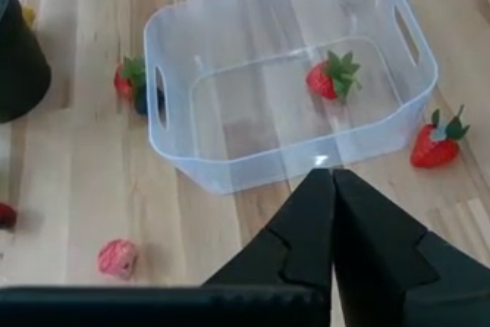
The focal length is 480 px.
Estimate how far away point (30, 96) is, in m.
0.425
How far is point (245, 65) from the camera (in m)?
0.429
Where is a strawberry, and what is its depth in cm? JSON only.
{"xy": [436, 148], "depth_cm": 34.5}
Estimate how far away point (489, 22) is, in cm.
41.9
